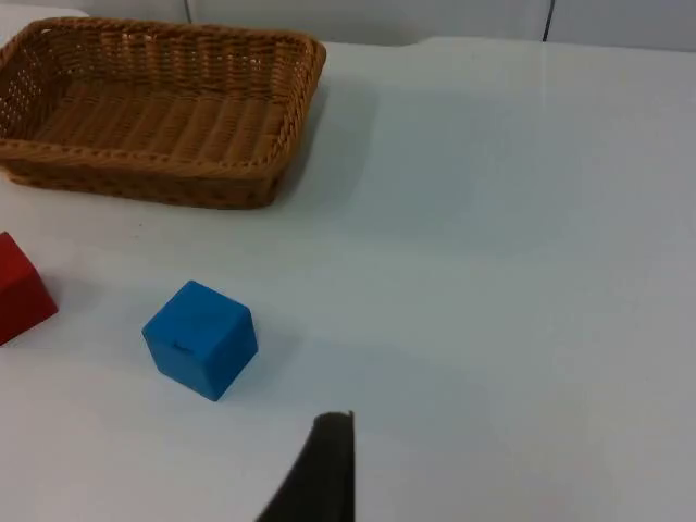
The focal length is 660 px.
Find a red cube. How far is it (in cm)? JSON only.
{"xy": [22, 295], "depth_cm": 46.0}
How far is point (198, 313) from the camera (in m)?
0.429
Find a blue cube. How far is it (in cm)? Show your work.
Location: (201, 340)
Endpoints: (163, 307), (242, 370)
Span in pixels = √((242 - 163)² + (370 - 307)²) = 101 px
True span ≈ 6.8 cm
Depth = focal length · true span / span in pixels = 660 · 6.8 / 101 = 44.4 cm
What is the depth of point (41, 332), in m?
0.481
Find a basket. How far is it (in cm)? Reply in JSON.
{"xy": [153, 109], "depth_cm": 63.2}
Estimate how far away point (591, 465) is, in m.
0.408
